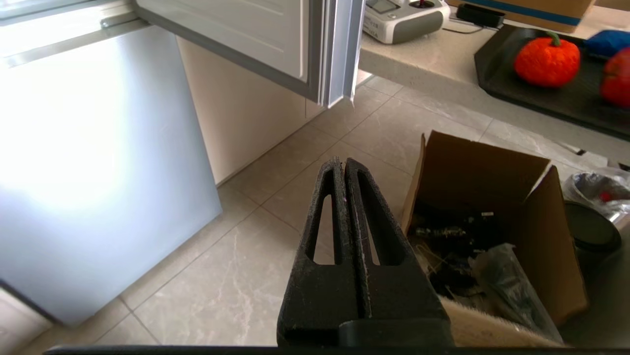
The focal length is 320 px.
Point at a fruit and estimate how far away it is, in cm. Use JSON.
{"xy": [548, 58], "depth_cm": 45.4}
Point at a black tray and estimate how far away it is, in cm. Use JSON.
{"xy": [574, 104], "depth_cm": 45.9}
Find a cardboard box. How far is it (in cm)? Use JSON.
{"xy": [475, 175], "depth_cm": 116.0}
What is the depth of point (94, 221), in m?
0.869
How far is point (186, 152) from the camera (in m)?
1.018
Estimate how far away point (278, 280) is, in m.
1.126
